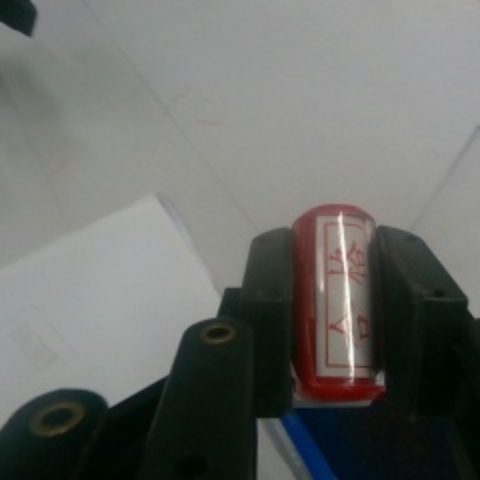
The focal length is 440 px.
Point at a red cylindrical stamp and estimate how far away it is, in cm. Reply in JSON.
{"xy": [339, 301], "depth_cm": 9.2}
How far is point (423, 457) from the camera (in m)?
0.171
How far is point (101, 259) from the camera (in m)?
0.239
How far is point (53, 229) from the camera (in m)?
0.256
